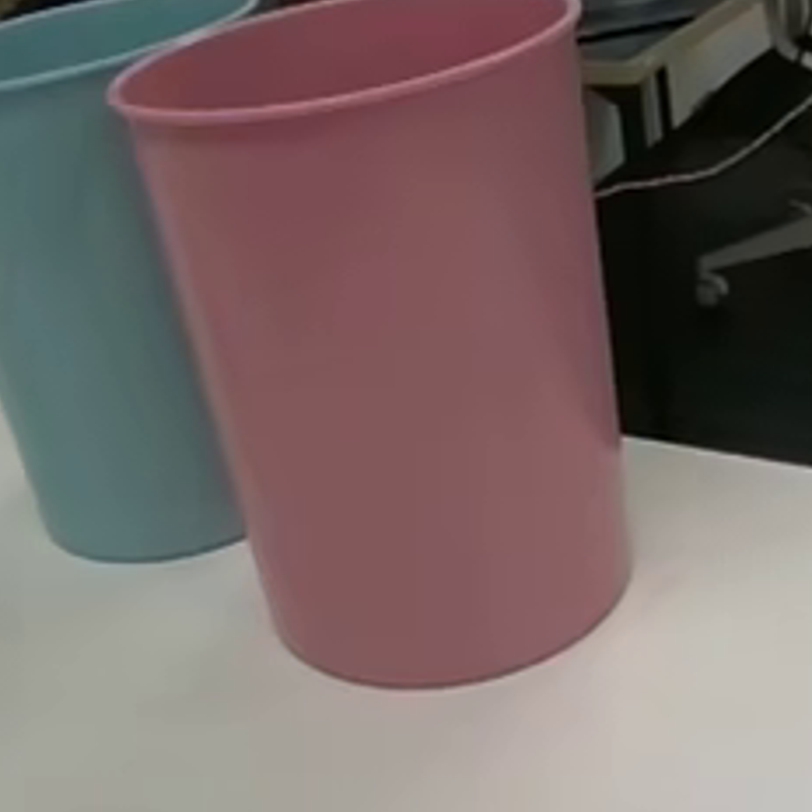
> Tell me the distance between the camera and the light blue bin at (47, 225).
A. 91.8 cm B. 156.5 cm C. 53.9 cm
C
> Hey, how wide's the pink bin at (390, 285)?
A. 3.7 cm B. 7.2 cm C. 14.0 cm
C
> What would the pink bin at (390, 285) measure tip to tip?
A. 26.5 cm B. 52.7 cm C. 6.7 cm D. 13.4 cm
A
